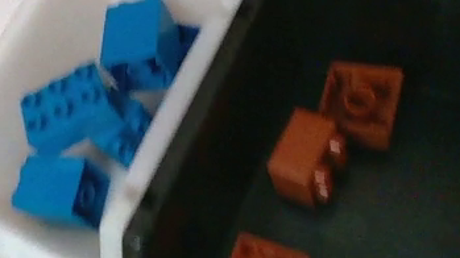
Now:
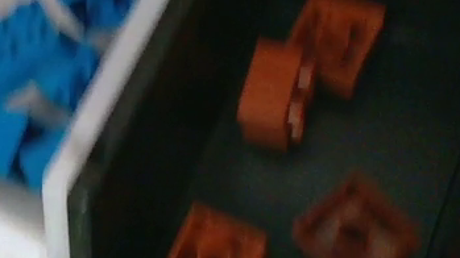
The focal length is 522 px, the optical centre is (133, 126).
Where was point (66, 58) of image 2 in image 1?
[117, 116]
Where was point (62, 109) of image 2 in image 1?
[115, 161]
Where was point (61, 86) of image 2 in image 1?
[113, 140]
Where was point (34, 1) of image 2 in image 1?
[91, 64]
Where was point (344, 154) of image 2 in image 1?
[375, 202]
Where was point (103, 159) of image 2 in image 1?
[155, 206]
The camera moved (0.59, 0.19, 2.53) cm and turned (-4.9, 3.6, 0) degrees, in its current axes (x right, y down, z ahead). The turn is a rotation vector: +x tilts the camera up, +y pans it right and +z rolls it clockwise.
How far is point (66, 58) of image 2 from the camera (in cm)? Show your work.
Match in image 1: (117, 116)
Lens distortion: small
Without the rotation = (117, 116) rotated by (4.9, -3.6, 0) degrees = (84, 71)
Parallax in x = 84 − 66 = 18 px
Pixels from centre = 84 − 133 = -49 px
Depth = (focal length × move right − pixels from centre × move ahead) ÷ parallax = (522 × 0.59 − (-49) × 2.53) ÷ 18 = (307.98 − (-123.97)) ÷ 18 = 431.95 ÷ 18 = 24.0 cm
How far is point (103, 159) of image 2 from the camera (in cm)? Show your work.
Match in image 1: (155, 206)
Lens distortion: small
Without the rotation = (155, 206) rotated by (4.9, -3.6, 0) degrees = (122, 161)
Parallax in x = 122 − 103 = 19 px
Pixels from centre = 122 − 133 = -11 px
Depth = (focal length × move right − pixels from centre × move ahead) ÷ parallax = (522 × 0.59 − (-11) × 2.53) ÷ 19 = (307.98 − (-27.83)) ÷ 19 = 335.81 ÷ 19 = 17.7 cm
